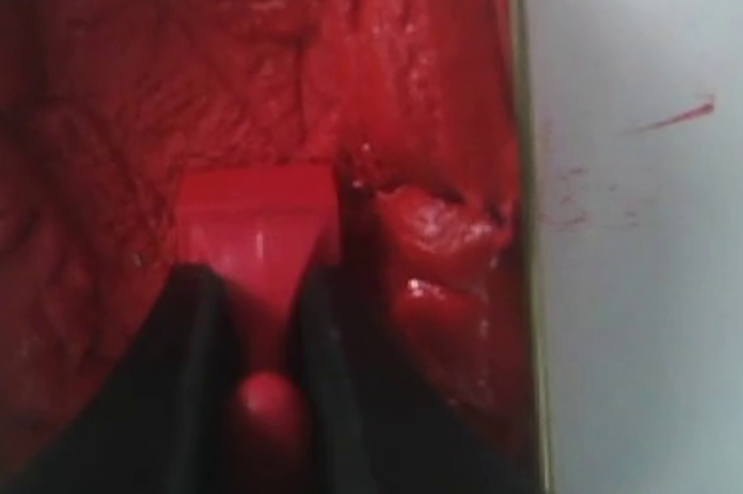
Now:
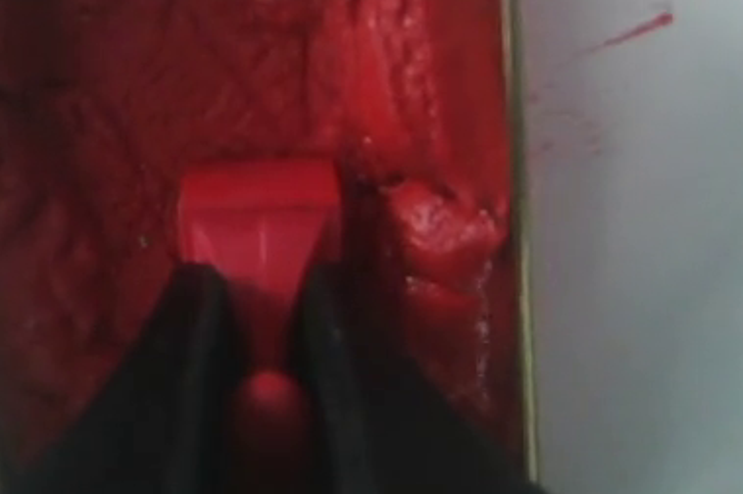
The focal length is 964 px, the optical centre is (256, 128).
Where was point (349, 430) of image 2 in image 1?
on the gripper
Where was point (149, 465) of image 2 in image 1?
on the gripper
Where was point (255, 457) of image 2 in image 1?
on the gripper
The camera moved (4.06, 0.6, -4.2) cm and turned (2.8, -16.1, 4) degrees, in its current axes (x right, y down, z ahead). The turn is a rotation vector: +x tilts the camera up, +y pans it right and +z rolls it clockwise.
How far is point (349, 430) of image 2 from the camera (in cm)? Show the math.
Same point in image 1: it moves with the camera, so can't triangulate
Estimated depth ≈ 8.2 cm
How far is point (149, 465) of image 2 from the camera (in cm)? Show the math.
Same point in image 1: it moves with the camera, so can't triangulate
Estimated depth ≈ 7.8 cm
